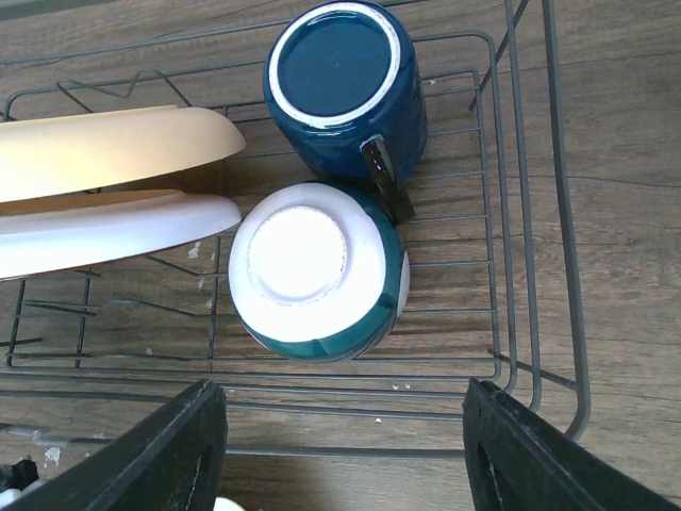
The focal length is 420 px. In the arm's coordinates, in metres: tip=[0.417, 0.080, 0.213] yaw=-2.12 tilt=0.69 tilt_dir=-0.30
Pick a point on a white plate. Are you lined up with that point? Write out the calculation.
White plate: at (77, 153)
Where the gripper would land, going straight down: (402, 369)
Gap right in the picture ≈ -0.128 m
Gap up in the picture ≈ 0.095 m
Picture right, in the arm's axes = (cos(yaw), sin(yaw)) = (cos(-2.12), sin(-2.12)) = (-0.522, -0.853)
Picture up, in the arm's axes = (-sin(yaw), cos(yaw)) = (0.853, -0.522)
Move = gap right × picture right + gap up × picture up = -0.128 × (-0.522, -0.853) + 0.095 × (0.853, -0.522) = (0.148, 0.060) m
Target = tip + move = (0.417, 0.080) + (0.148, 0.060) = (0.565, 0.140) m
Distance to move = √(0.148² + 0.060²) = 0.160 m
Lined up (within 0.02 m)? 0.160 ≥ 0.02, so no
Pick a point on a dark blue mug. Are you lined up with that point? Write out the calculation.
Dark blue mug: at (342, 82)
Where the gripper would land, going straight down: (402, 369)
Gap right in the picture ≈ -0.018 m
Gap up in the picture ≈ 0.145 m
Picture right, in the arm's axes = (cos(yaw), sin(yaw)) = (cos(-2.12), sin(-2.12)) = (-0.522, -0.853)
Picture up, in the arm's axes = (-sin(yaw), cos(yaw)) = (0.853, -0.522)
Move = gap right × picture right + gap up × picture up = -0.018 × (-0.522, -0.853) + 0.145 × (0.853, -0.522) = (0.133, -0.060) m
Target = tip + move = (0.417, 0.080) + (0.133, -0.060) = (0.550, 0.020) m
Distance to move = √(0.133² + (-0.060)²) = 0.146 m
Lined up (within 0.02 m)? 0.146 ≥ 0.02, so no
